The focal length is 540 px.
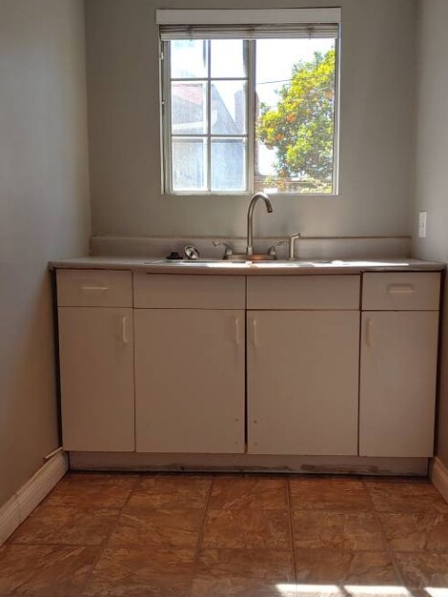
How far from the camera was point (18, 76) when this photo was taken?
1.97 m

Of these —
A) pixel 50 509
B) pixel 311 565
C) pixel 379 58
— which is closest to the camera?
pixel 311 565

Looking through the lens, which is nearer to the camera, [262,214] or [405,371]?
[405,371]

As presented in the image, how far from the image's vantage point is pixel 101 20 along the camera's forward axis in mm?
2722

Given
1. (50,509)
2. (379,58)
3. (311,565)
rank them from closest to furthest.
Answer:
(311,565) → (50,509) → (379,58)

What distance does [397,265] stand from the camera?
2.16m

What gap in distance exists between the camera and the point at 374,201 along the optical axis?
2697mm

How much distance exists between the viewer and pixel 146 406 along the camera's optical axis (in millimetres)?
2273

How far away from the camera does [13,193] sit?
192 centimetres

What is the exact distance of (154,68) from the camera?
2740mm

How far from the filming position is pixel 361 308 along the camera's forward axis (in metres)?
2.18

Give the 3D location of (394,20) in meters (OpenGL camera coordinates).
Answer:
(0.82, 1.33, -2.63)

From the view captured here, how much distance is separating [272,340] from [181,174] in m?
1.09

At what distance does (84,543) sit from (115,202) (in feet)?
5.34

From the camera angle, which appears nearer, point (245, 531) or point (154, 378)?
point (245, 531)

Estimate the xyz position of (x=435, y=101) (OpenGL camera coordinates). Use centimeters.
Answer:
(89, 83, -229)

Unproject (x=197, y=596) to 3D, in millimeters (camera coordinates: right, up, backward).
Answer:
(-73, -825, -1481)

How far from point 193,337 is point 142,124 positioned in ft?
3.85

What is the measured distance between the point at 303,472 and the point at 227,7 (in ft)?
7.26

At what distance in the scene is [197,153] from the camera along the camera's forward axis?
2.82 m

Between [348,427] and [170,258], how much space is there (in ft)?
3.75

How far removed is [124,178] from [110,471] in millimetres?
1409

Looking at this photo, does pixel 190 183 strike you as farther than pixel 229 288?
Yes
